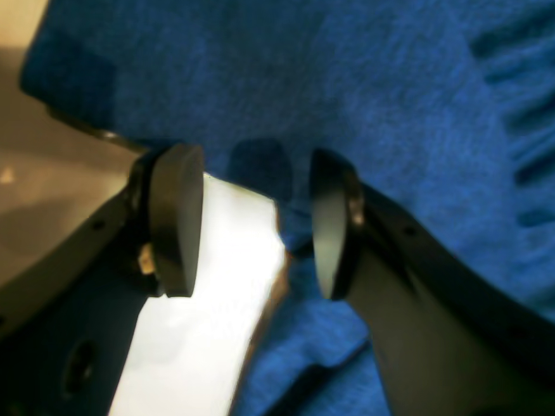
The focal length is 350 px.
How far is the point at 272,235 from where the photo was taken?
14.2 cm

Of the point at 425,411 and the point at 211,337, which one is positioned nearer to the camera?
the point at 425,411

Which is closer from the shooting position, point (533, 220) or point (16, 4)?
point (16, 4)

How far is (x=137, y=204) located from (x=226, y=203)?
0.174 feet

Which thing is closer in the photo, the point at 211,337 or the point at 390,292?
the point at 390,292

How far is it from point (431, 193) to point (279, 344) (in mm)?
95

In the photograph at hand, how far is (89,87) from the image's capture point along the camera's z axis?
110 mm

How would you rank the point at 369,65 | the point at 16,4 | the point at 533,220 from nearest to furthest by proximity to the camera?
the point at 16,4 < the point at 369,65 < the point at 533,220

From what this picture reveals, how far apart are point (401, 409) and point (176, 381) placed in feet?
0.358

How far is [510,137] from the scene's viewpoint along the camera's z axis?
16.6cm

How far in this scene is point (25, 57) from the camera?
10.2 cm

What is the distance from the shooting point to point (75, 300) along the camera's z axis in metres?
0.062

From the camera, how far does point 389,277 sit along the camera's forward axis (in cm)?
7.7

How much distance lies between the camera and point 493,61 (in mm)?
150

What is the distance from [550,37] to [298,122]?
0.110 meters

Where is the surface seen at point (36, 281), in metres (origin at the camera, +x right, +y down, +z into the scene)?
(-0.045, 0.014, 0.061)

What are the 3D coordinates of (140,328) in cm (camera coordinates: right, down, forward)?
(-5.7, 5.0, 14.0)

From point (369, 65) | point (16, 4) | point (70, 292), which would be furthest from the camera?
point (369, 65)

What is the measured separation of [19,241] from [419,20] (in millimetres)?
166

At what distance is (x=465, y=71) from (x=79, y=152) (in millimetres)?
151

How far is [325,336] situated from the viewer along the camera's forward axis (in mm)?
160

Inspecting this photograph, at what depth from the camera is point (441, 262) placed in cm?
7.1

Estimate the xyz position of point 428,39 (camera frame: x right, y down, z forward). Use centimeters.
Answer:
(5.7, -6.4, 13.5)
